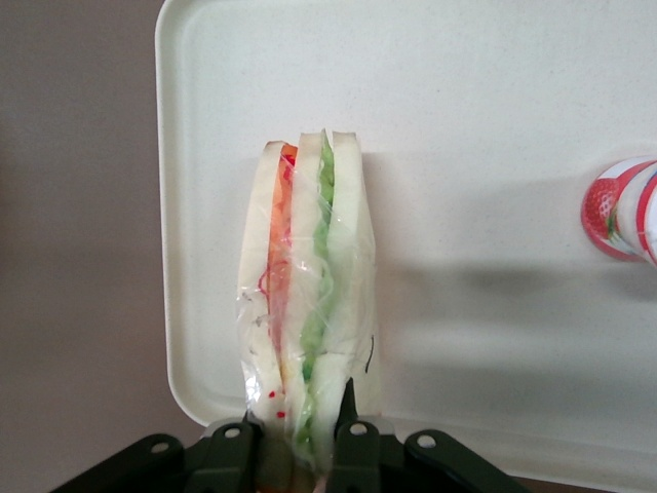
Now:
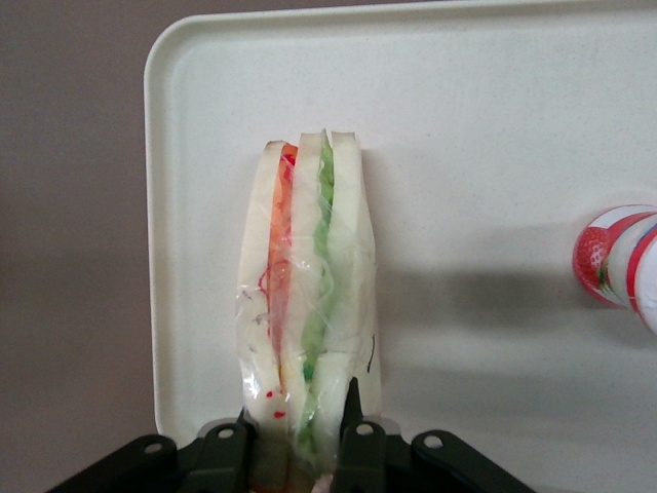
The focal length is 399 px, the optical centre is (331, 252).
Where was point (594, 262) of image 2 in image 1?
[603, 211]
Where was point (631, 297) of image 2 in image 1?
[641, 232]
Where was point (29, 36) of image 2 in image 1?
[39, 0]
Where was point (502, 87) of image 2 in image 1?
[512, 42]
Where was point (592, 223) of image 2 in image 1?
[601, 175]
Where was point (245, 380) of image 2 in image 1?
moved
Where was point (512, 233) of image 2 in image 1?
[521, 188]
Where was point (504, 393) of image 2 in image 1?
[512, 348]
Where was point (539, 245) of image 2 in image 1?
[548, 200]
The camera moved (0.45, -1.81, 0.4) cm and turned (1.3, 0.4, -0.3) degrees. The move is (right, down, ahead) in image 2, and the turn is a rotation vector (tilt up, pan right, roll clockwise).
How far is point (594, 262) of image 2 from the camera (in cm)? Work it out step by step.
Match in image 1: (603, 211)
Lens distortion: small
Corrected for the turn = (603, 211) rotated by (-1.3, -0.4, 0.3) degrees = (599, 222)
Shift in y = 222 - 262 = -40 px
Pixels from centre = 222 - 252 = -30 px
Depth = (focal length × move down - pixels from centre × move ahead) / shift = (399 × (-1.81) - (-30) × 0.4) / (-40) = (-722.19 - (-12)) / (-40) = -710.19 / (-40) = 17.8 cm
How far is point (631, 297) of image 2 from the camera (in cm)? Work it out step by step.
Match in image 1: (641, 232)
Lens distortion: small
Corrected for the turn = (641, 232) rotated by (-1.3, -0.4, 0.3) degrees = (636, 243)
Shift in y = 243 - 297 = -54 px
Pixels from centre = 243 - 252 = -9 px
Depth = (focal length × move down - pixels from centre × move ahead) / shift = (399 × (-1.81) - (-9) × 0.4) / (-54) = (-722.19 - (-3.6)) / (-54) = -718.59 / (-54) = 13.3 cm
